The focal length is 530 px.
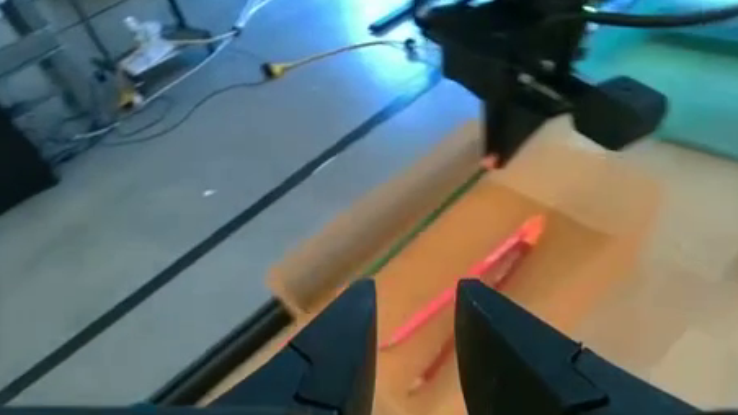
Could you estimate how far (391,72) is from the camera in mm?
2743

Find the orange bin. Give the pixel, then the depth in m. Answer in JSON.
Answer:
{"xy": [454, 260], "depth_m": 0.465}

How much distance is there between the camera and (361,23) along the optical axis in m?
3.288

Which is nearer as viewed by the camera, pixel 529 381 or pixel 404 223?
pixel 529 381

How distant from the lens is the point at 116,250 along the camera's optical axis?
209.6 cm

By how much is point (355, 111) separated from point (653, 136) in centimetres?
205.9

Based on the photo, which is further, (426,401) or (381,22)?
(381,22)

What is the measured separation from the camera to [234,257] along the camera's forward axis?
6.239 ft

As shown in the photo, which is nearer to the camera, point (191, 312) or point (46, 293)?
point (191, 312)

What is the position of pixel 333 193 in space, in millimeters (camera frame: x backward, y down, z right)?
(-2072, -53, -138)

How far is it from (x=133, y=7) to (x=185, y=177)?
8.707 feet

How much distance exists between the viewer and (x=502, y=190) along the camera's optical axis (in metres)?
0.517

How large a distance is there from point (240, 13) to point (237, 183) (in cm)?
211.7

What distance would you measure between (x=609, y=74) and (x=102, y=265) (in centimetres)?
198.9

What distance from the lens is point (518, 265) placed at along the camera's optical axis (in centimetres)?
44.5

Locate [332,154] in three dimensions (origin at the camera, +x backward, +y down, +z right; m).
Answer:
(-2.282, -0.227, -0.158)

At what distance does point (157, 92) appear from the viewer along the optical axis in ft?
10.498

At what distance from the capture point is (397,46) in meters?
2.936
